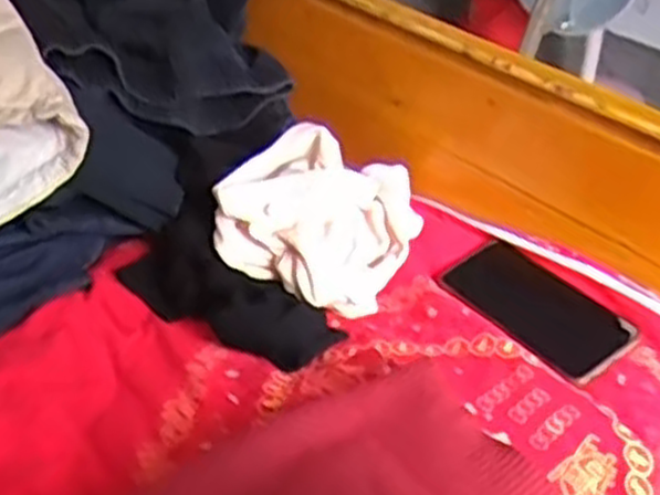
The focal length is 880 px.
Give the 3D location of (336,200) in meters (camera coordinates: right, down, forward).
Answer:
(0.006, -0.041, 0.771)

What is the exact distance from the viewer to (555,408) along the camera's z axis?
2.082 feet

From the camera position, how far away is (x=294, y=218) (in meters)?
0.76

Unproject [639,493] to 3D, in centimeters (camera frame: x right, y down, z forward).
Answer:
(20.6, 16.4, 58.9)

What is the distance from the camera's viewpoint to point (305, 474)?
554mm

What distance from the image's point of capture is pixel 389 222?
0.79 metres

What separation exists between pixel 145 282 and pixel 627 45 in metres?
1.88

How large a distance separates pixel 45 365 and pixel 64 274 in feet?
0.34

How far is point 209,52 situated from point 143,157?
0.469 ft

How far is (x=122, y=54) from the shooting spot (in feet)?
2.81

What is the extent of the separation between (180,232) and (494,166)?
0.944 ft

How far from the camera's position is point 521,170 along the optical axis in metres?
0.78

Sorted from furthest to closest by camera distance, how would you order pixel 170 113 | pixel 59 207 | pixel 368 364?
pixel 170 113 > pixel 59 207 > pixel 368 364

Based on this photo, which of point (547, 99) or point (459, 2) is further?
point (459, 2)

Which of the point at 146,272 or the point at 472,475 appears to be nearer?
the point at 472,475

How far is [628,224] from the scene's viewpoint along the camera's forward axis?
0.71 m

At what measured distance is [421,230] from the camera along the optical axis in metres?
0.82

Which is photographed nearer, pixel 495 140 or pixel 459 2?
pixel 495 140

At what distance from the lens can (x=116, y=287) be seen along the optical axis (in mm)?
790

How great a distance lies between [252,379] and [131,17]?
1.265 ft

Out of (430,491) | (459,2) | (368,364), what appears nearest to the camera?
(430,491)

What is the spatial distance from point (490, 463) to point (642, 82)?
219.6cm

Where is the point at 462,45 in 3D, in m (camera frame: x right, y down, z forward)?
(0.118, -0.179, 0.783)
